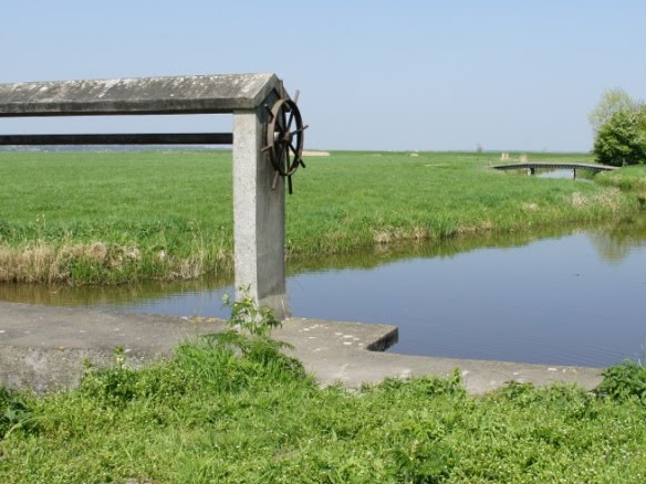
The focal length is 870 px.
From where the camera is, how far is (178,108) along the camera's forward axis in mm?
7307

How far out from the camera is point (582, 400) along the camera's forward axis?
504 cm

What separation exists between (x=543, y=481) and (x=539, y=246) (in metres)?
20.3

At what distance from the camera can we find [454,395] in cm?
527

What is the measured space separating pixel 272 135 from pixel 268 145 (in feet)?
0.32

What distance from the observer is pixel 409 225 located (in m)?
24.4

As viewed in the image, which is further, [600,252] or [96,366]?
[600,252]

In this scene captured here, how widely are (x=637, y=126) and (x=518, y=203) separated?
144 ft

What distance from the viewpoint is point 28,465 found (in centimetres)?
459

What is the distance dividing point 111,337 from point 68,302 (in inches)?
338

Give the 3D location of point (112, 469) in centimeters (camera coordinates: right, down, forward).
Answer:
(-107, 116, 456)

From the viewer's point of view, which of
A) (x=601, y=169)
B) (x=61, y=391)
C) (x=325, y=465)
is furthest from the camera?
(x=601, y=169)

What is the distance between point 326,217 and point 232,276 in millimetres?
7319

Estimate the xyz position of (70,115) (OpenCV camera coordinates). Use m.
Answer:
(-2.33, -1.17, 8.08)

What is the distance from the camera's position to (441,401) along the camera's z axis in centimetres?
503

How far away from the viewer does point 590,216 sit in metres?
31.1

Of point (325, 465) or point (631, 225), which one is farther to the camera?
point (631, 225)

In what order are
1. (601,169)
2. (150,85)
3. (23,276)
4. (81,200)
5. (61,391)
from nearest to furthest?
(61,391)
(150,85)
(23,276)
(81,200)
(601,169)

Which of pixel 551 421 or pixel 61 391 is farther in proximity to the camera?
pixel 61 391

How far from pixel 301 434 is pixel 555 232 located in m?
24.0

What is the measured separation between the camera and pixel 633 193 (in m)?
42.5

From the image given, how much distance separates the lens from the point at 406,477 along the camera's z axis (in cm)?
394

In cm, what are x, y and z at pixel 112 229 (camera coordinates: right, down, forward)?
(-471, -30, 1973)
